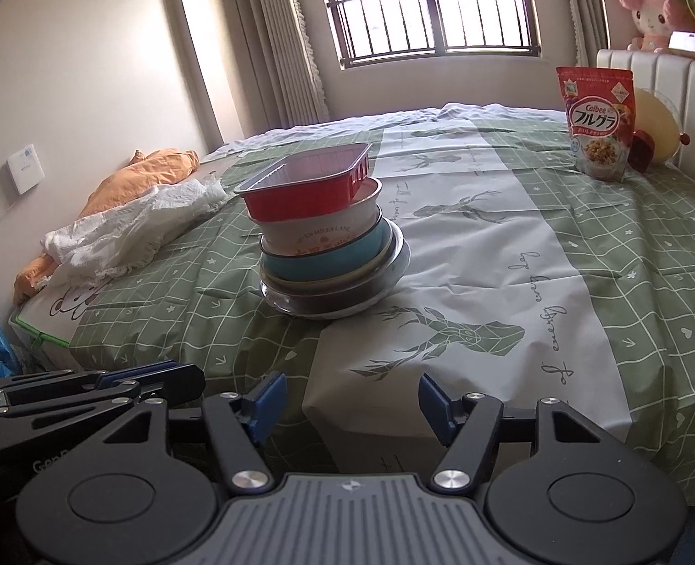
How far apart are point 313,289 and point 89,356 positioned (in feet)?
1.41

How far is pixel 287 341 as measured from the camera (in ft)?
1.16

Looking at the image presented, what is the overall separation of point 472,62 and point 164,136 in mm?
1934

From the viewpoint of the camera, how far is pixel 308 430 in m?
0.30

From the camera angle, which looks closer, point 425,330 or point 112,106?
point 425,330

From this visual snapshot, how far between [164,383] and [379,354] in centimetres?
20.3

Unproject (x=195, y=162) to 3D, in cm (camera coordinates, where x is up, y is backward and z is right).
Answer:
(52.7, -131.9, -66.0)

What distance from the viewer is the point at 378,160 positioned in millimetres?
824

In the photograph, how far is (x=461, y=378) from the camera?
26.4 cm

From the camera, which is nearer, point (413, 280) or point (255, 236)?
point (413, 280)

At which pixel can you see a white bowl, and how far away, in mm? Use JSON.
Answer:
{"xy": [319, 230], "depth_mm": 319}

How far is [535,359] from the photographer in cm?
26.2

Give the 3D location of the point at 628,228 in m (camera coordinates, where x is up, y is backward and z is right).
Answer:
(0.084, -0.369, 0.408)

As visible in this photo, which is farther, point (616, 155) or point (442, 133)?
point (442, 133)

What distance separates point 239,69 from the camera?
2039 mm

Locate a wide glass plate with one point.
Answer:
(388,282)

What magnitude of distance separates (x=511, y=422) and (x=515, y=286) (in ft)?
1.01

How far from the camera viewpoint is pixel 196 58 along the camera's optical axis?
1.52 m

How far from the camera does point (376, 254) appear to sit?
35.1 cm
